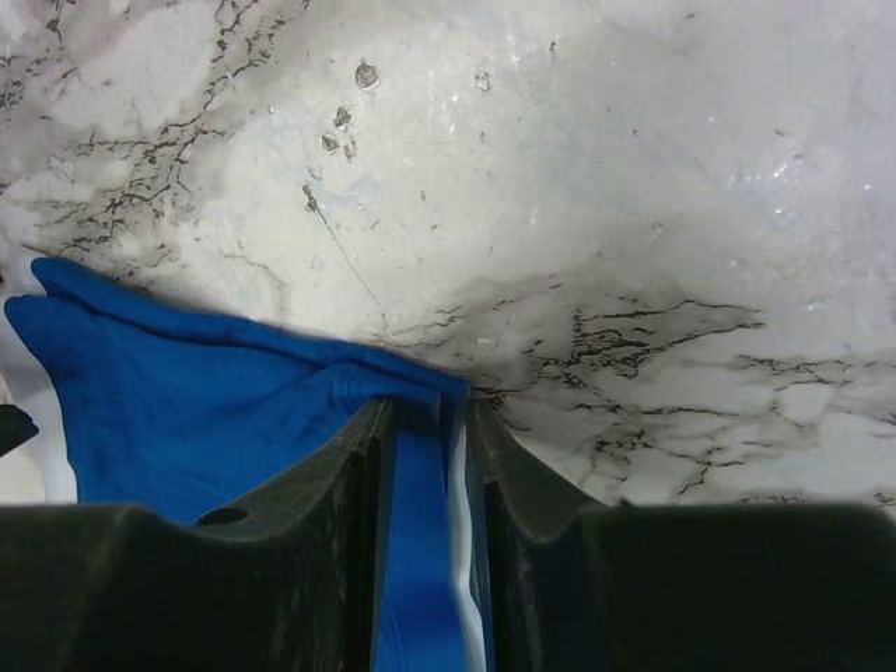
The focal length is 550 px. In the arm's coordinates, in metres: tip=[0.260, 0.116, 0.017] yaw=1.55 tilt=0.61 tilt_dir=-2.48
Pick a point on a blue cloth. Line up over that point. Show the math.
Blue cloth: at (188, 406)
Going straight down, the gripper lands at: (433, 408)
Offset right in the picture ≈ -0.096 m
Offset up in the picture ≈ -0.019 m
Picture right, in the arm's axes = (cos(yaw), sin(yaw)) = (cos(1.55), sin(1.55)) = (0.021, 1.000)
Picture up, in the arm's axes = (-sin(yaw), cos(yaw)) = (-1.000, 0.021)
Move = offset right × picture right + offset up × picture up = -0.096 × (0.021, 1.000) + (-0.019) × (-1.000, 0.021) = (0.017, -0.096) m
Goal = tip + move = (0.260, 0.116) + (0.017, -0.096) = (0.277, 0.020) m
Distance to move = √(0.017² + (-0.096)²) = 0.097 m
Already lined up (within 0.02 m)? 0.097 ≥ 0.02, so no
